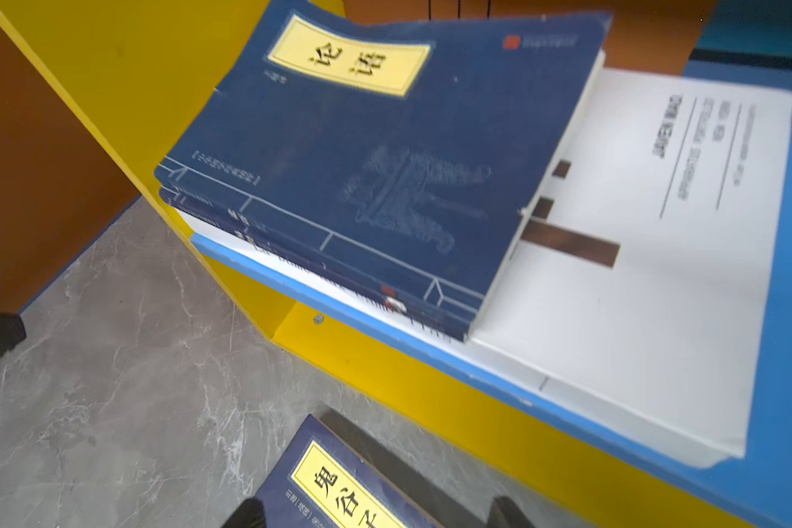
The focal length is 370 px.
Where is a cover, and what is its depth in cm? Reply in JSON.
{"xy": [374, 138], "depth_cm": 17.1}
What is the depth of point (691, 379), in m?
0.122
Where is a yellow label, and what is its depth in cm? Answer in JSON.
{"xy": [371, 526], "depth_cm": 24.5}
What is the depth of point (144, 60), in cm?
17.8
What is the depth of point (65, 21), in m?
0.149
